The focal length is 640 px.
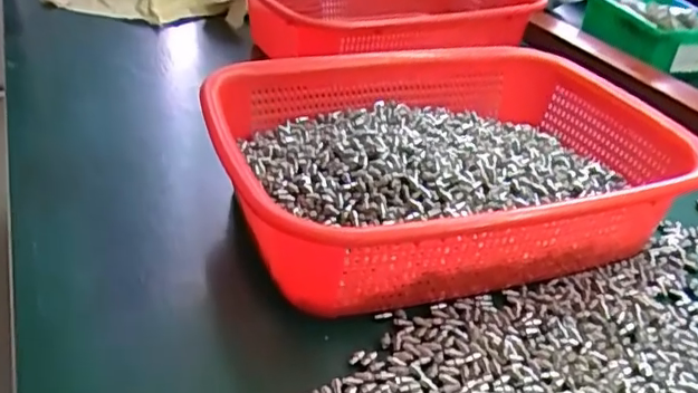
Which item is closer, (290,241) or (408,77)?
(290,241)

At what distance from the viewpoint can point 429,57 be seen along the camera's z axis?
496 mm

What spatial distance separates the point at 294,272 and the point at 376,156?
0.347ft

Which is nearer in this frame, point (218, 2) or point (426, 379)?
point (426, 379)

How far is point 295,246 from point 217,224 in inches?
5.07

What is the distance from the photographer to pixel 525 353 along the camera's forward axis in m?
0.333

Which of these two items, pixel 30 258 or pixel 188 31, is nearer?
pixel 30 258

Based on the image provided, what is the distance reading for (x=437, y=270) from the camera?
13.29 inches

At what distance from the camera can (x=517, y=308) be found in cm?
36.3

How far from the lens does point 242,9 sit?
71.0 cm

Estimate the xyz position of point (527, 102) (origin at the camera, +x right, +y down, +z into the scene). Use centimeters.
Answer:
(14.2, -7.5, 51.7)

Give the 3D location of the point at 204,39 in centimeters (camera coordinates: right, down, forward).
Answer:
(-16.9, -18.5, 75.0)

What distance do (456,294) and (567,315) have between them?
6.2 centimetres

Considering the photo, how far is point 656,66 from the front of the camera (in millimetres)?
700

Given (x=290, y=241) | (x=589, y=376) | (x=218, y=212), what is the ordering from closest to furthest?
1. (x=290, y=241)
2. (x=589, y=376)
3. (x=218, y=212)

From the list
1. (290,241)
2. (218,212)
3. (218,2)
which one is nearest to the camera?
(290,241)

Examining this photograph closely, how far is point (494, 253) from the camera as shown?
34.5 cm

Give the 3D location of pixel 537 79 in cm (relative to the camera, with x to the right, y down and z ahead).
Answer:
(14.7, -9.1, 50.6)

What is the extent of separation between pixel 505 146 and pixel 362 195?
0.134m

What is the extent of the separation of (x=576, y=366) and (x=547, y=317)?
0.033 m

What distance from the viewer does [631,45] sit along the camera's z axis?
705 millimetres

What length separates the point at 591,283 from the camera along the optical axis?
38.4 centimetres

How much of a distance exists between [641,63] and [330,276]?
0.549 metres
